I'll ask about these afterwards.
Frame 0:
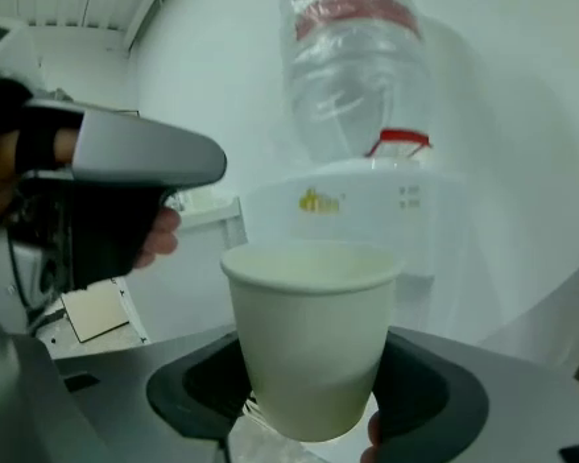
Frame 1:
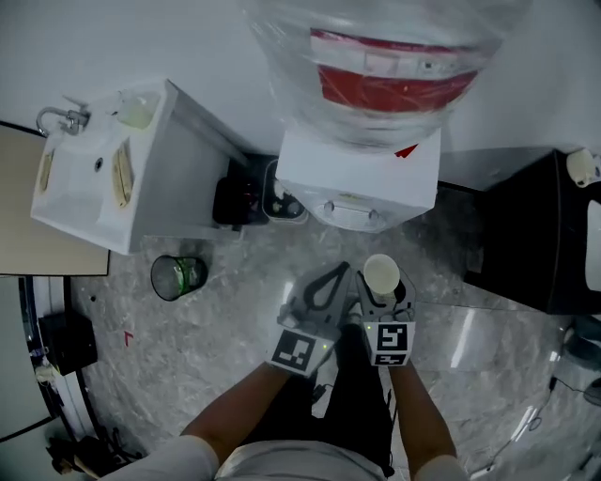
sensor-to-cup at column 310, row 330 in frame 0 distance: 0.05m
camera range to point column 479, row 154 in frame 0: 0.27m
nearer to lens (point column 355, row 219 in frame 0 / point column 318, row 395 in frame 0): point column 318, row 395 in frame 0
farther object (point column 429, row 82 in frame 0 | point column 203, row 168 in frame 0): point column 429, row 82 in frame 0
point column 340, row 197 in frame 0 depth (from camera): 0.21m
